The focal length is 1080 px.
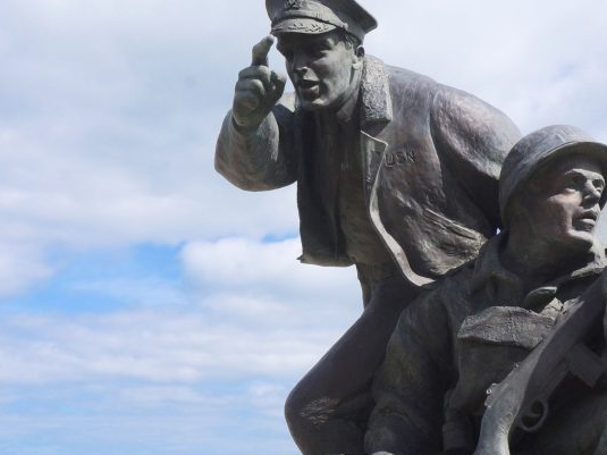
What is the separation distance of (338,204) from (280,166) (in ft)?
0.87

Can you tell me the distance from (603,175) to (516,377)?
733 millimetres

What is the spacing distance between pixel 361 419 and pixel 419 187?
84 cm

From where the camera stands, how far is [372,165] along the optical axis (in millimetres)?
3826

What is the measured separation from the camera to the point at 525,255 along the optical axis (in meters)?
3.19

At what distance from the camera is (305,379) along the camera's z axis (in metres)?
3.91

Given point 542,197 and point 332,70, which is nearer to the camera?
point 542,197

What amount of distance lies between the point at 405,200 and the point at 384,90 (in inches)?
15.8

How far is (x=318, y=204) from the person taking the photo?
421cm

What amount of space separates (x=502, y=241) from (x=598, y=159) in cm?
39

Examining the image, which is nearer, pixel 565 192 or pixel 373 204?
pixel 565 192

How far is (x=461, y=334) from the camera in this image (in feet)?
10.2

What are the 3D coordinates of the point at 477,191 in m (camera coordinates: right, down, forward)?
(0.62, -0.13, 3.81)

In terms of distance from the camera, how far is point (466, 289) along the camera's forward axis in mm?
3337

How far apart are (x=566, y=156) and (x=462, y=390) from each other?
749 mm

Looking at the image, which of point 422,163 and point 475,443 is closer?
point 475,443

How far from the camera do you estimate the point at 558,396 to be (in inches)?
116

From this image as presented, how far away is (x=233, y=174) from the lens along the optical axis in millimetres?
4103

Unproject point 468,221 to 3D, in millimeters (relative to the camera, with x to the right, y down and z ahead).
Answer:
(588, -20, 3841)

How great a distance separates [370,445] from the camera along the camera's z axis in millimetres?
3331

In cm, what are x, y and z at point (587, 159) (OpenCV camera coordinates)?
(83, -20, 312)
